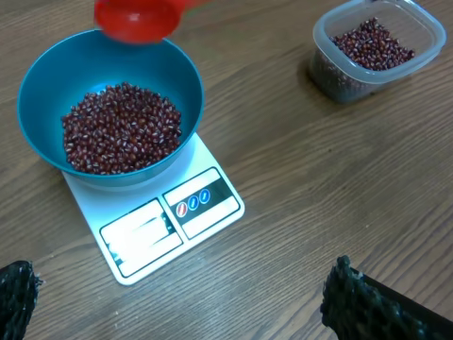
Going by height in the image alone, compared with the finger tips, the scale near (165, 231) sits higher.
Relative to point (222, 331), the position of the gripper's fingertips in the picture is higher.
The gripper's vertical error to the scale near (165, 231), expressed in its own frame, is 121 millimetres down.
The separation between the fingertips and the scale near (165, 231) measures 220 millimetres.
